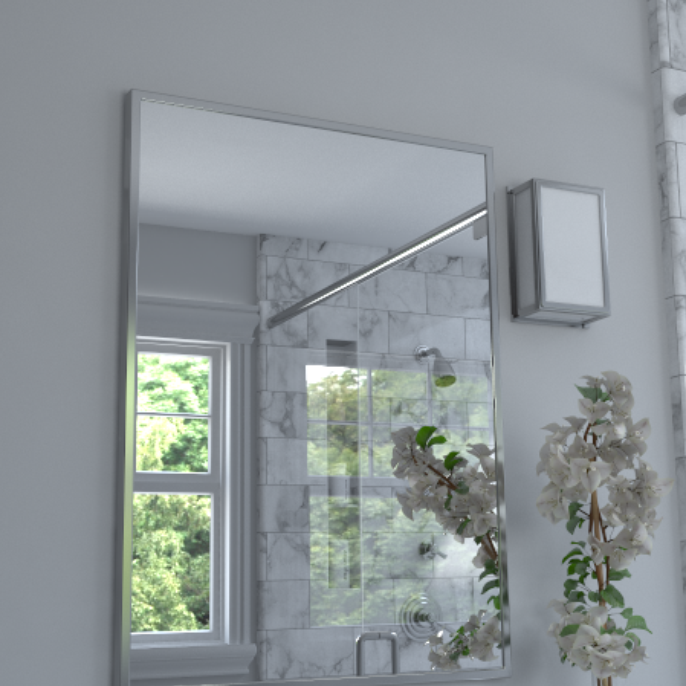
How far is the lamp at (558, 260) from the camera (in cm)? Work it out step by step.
Edges: (556, 181), (560, 324)
Physical size ≈ 27.2 cm
Apparent size = sqrt((560 - 556)^2 + (324 - 181)^2) = 143 px
Focal length ≈ 1350 px
Depth = focal length * physical size / apparent size = 1350 * 27.2 / 143 = 256.8 cm
